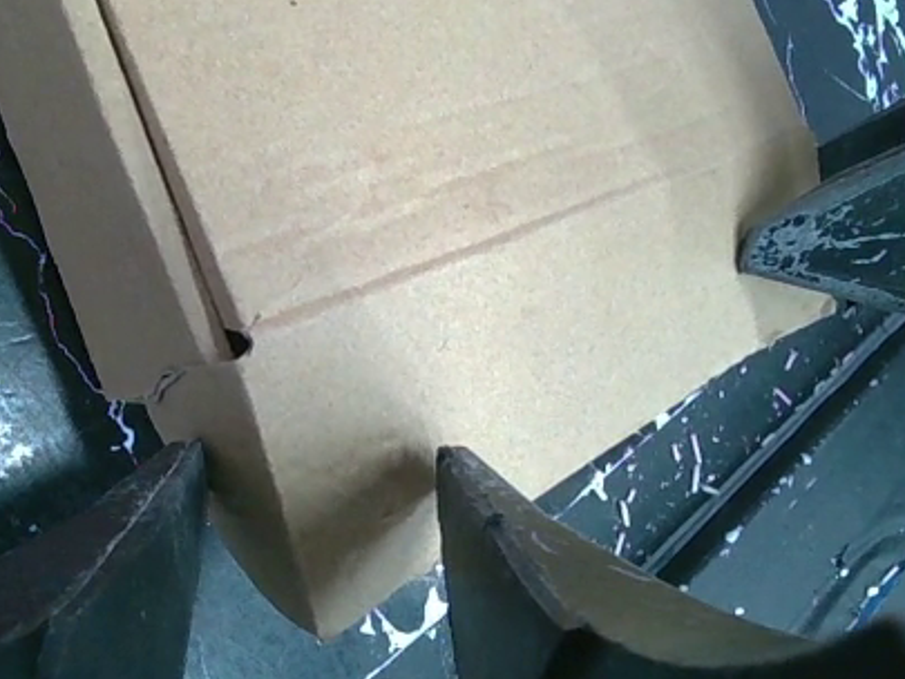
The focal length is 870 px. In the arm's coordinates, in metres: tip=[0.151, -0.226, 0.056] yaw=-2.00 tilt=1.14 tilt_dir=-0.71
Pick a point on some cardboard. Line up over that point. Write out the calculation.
Cardboard: pixel (403, 121)
Spot straight below the gripper: (318, 465)
Gap right in the image: about 0.010 m
Gap up in the image: about 0.061 m
Image right, in the arm's axes = (cos(yaw), sin(yaw)) = (cos(-2.00), sin(-2.00)) = (-0.416, -0.909)
Image up, in the arm's axes = (-sin(yaw), cos(yaw)) = (0.909, -0.416)
Move = gap right * image right + gap up * image up = 0.010 * (-0.416, -0.909) + 0.061 * (0.909, -0.416) = (0.051, -0.034) m
Goal = tip + move = (0.151, -0.226) + (0.051, -0.034) = (0.202, -0.260) m
Distance to move = sqrt(0.051^2 + (-0.034)^2) = 0.061 m
Lined up before the move (within 0.02 m)? 0.061 >= 0.02, so no
